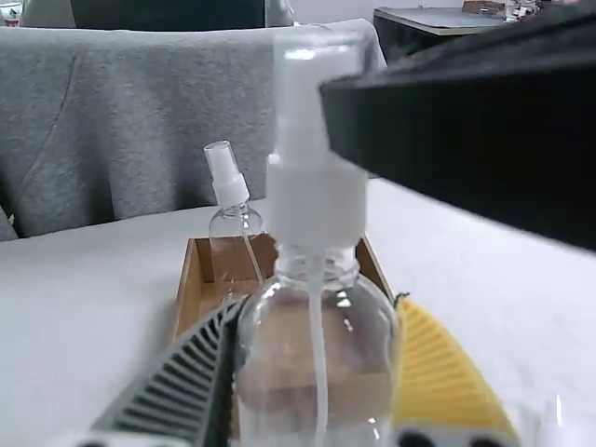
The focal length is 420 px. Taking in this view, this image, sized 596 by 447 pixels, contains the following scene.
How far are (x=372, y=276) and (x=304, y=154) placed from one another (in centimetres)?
27.8

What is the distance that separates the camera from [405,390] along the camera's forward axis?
88 mm

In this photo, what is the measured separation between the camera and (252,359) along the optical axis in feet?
0.34

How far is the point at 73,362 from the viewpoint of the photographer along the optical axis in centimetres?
33.3

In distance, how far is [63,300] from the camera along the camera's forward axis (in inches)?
15.55

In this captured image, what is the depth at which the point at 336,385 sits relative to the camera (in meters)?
0.10

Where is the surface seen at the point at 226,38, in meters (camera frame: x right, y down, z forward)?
(-0.071, -0.184, 0.415)

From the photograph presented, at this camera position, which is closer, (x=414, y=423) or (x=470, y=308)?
(x=414, y=423)

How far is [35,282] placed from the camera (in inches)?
16.44

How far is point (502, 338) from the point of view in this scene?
0.35 m

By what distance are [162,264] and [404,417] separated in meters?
0.40

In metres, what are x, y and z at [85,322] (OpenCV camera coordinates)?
(-0.187, 0.085, 0.370)

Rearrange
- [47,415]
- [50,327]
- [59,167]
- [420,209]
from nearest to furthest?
1. [47,415]
2. [50,327]
3. [59,167]
4. [420,209]

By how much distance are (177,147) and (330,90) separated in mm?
402

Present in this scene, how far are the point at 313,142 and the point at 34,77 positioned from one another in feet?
1.36

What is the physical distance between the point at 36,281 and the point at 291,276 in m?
0.41

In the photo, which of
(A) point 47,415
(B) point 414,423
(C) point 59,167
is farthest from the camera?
(C) point 59,167

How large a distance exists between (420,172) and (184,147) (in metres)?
0.42

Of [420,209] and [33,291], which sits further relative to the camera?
[420,209]

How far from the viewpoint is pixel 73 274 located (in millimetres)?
429

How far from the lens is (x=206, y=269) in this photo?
1.288 ft

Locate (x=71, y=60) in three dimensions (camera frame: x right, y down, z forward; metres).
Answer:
(-0.212, -0.153, 0.393)

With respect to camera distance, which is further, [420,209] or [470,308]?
[420,209]
